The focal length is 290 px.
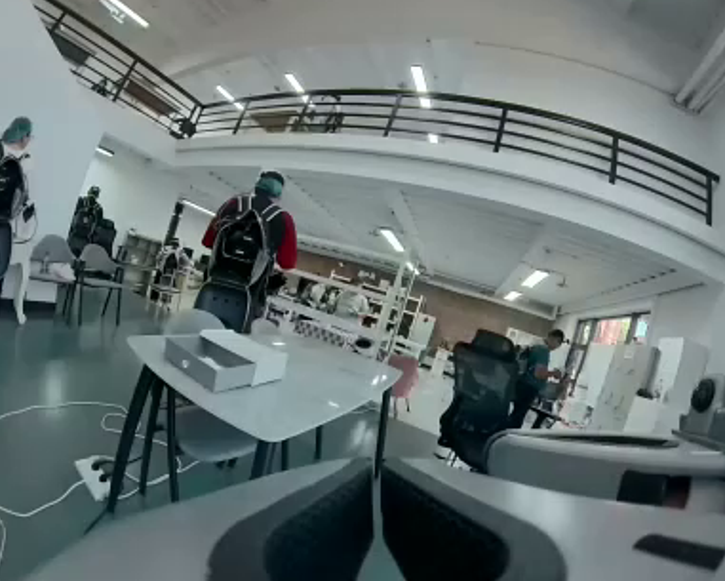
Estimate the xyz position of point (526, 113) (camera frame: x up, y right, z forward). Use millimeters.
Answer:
(1967, 1744, 2641)

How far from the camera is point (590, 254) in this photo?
3.174m

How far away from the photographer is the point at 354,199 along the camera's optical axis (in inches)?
176.38

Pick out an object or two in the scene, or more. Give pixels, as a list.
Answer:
- box [229,360]

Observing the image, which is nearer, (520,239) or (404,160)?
(404,160)

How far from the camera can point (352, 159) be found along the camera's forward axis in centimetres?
316.9

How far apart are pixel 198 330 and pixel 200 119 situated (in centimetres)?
545.9

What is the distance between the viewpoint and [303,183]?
14.864ft

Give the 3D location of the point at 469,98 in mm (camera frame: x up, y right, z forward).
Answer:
(2227, 1188, 2889)

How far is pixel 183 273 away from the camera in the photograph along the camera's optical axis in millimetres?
4373

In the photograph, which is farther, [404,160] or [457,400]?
[404,160]

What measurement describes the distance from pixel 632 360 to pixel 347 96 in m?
4.922

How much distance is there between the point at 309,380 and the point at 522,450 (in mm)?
891

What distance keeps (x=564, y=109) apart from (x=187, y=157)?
5502 mm

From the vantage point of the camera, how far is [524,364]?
1906 millimetres

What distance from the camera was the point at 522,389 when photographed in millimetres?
1823

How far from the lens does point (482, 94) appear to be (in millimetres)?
2868

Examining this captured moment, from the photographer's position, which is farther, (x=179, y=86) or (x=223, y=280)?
(x=179, y=86)
